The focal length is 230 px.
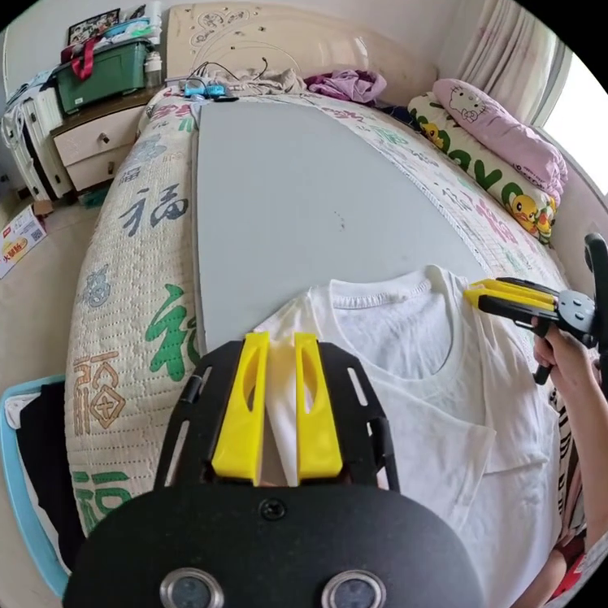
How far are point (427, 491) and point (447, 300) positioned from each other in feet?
0.722

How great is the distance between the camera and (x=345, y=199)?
344mm

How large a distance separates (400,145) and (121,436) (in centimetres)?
106.9

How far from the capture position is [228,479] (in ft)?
0.170

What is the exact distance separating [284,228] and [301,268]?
0.067 m

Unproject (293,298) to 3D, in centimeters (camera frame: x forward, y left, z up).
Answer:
(21.5, 0.9, 0.5)

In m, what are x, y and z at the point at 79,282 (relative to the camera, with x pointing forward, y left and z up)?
(0.219, 0.309, 0.041)

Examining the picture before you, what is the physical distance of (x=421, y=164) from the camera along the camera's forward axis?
635 mm

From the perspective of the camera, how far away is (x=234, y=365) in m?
0.094

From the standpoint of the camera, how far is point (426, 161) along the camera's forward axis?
27.00 inches

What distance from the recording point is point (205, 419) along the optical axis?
6.7 centimetres

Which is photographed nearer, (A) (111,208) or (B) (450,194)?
(A) (111,208)

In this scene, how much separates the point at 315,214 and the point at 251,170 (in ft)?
0.487

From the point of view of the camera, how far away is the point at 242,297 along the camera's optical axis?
0.207 metres

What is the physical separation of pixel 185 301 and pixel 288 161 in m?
0.330

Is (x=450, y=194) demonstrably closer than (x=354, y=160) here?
No

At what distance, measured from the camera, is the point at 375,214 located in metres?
0.340

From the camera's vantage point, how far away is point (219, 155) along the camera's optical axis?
0.357m

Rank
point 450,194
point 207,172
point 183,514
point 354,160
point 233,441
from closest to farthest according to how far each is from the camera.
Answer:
point 183,514, point 233,441, point 207,172, point 354,160, point 450,194

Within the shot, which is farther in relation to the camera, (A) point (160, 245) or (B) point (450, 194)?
(B) point (450, 194)

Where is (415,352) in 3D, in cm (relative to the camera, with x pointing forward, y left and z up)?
(21.7, -11.6, -4.7)

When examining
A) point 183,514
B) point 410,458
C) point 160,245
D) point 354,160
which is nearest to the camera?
point 183,514

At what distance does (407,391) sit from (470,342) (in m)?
0.127
